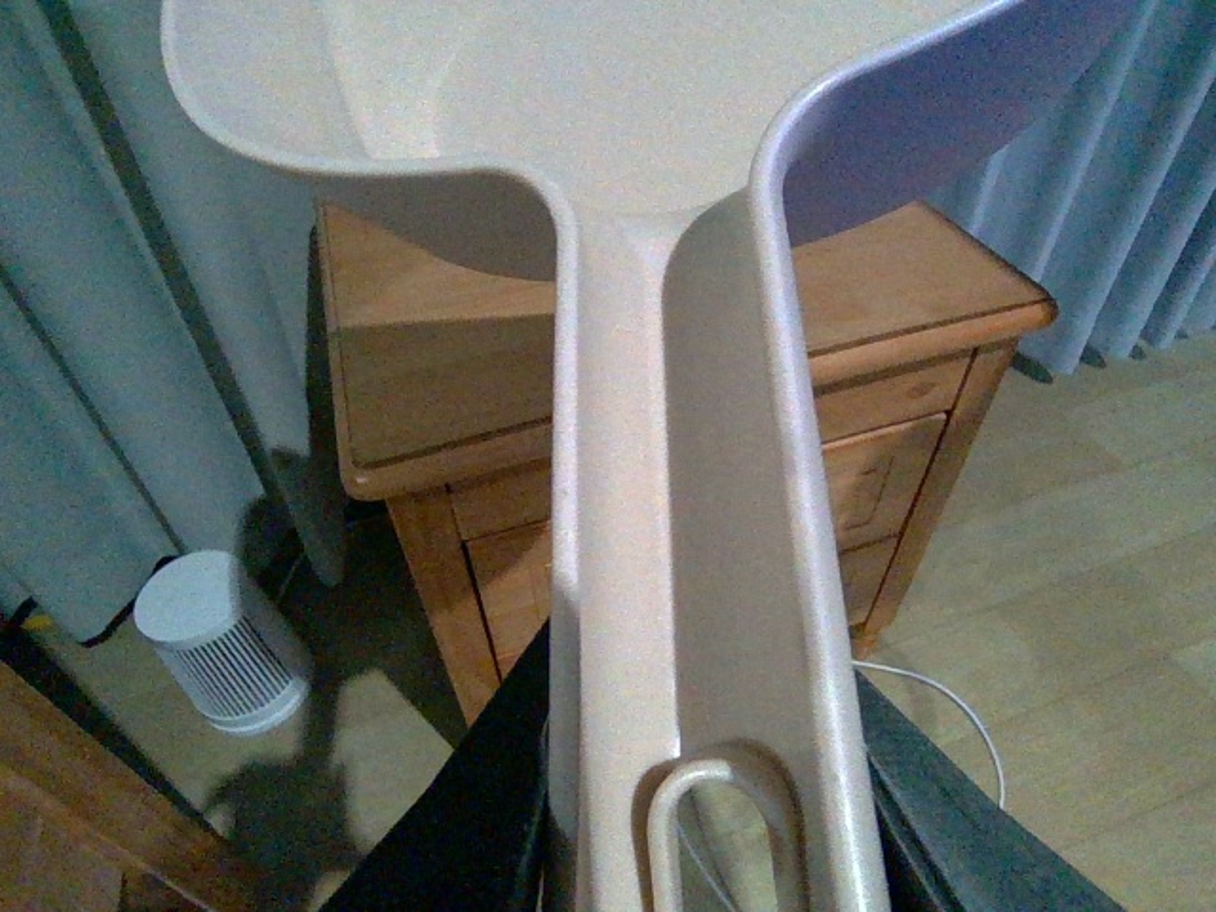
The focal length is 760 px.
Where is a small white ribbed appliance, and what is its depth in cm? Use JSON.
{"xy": [219, 637], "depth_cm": 73.7}
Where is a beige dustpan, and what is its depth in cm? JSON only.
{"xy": [684, 477], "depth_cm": 9.8}
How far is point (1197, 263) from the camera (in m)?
1.108
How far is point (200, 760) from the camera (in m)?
0.824
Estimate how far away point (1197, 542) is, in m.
0.967
